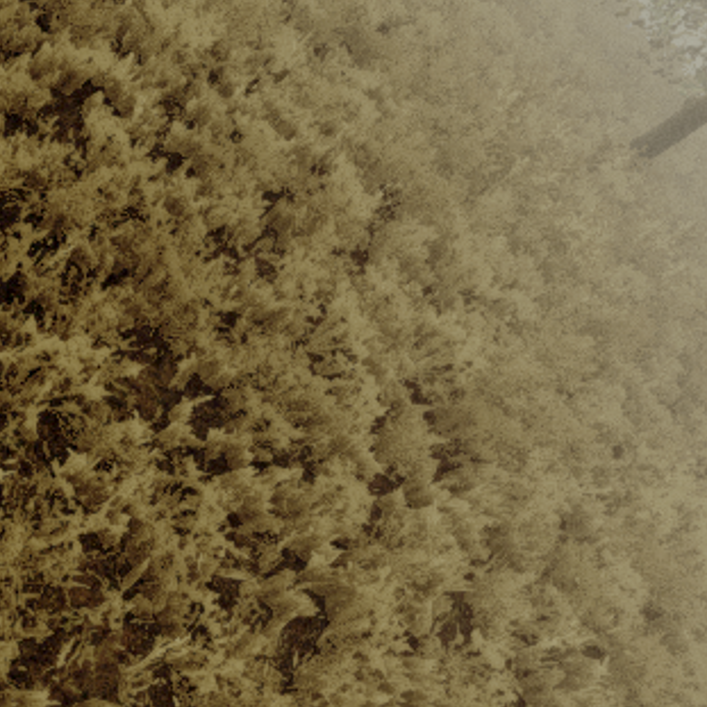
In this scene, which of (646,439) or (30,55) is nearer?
(30,55)

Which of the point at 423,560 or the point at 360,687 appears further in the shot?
the point at 423,560

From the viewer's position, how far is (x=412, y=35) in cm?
892

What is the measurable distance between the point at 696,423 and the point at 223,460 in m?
6.59

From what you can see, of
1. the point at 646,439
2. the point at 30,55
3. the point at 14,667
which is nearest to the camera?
the point at 14,667

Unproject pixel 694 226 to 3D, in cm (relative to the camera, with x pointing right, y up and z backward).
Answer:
(457, 187, -1103)

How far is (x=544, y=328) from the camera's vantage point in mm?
7277

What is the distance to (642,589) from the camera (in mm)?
6720

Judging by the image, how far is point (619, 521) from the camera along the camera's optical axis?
707 centimetres

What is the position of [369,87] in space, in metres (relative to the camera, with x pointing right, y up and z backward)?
(0.16, 2.89, -7.71)

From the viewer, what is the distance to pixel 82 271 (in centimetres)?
448

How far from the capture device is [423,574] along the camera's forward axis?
4.98 metres

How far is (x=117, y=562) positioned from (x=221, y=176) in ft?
9.29

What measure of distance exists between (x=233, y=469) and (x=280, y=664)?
43.5 inches

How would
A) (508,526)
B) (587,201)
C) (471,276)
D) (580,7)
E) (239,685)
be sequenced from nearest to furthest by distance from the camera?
(239,685) → (508,526) → (471,276) → (587,201) → (580,7)

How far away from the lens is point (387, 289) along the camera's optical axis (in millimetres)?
5859

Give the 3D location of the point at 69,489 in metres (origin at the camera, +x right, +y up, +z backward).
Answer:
(-1.37, -0.65, -3.43)

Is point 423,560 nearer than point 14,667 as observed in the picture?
No

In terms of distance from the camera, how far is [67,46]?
4574mm

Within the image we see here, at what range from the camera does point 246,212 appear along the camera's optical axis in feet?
17.0

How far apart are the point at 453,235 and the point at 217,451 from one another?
3734 millimetres

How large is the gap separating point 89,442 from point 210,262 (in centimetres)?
172

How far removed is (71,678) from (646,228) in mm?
8989
